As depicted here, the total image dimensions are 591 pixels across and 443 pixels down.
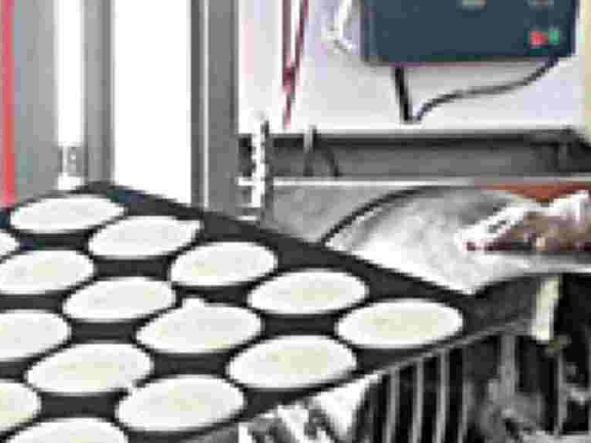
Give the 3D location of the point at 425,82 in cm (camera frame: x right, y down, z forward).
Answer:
(31, -33, 505)

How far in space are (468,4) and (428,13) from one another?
0.30 feet

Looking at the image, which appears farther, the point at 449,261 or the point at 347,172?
the point at 347,172

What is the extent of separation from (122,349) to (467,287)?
61.3 inches

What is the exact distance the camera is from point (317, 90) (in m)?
5.01

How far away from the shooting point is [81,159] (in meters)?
3.21

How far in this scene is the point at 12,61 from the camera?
3042 mm

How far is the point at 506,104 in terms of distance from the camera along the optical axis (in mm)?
5083

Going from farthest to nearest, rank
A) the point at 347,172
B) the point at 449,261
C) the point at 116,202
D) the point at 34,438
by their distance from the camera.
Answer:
the point at 347,172 → the point at 449,261 → the point at 116,202 → the point at 34,438

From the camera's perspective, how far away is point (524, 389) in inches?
127

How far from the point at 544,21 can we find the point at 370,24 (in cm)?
40

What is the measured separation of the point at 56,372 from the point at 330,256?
0.23 metres

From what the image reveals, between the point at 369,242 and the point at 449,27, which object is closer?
the point at 369,242

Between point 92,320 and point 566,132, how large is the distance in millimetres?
3236

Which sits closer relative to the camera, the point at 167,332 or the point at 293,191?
the point at 167,332

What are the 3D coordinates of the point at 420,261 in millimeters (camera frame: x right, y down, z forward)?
(193, 62, 3311)

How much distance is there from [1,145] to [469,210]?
88cm

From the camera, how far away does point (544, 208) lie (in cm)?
361

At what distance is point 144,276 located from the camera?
168cm

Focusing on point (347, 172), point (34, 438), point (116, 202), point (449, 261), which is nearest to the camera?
point (34, 438)

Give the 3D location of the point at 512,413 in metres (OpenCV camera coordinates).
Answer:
(0.32, 0.28, 3.17)

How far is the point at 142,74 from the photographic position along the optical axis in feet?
9.50

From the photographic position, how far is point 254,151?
4102mm
